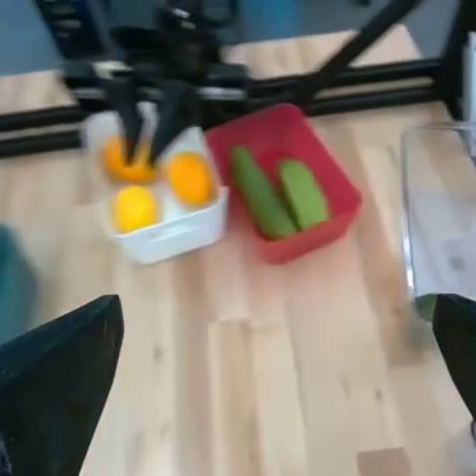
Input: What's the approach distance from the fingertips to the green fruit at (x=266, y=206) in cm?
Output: 39.1 cm
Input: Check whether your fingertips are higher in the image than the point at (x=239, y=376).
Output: yes
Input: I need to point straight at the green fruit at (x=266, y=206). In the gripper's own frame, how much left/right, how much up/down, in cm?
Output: 2.0 cm to the right and 7.7 cm down
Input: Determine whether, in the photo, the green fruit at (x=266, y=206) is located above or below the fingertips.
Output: above
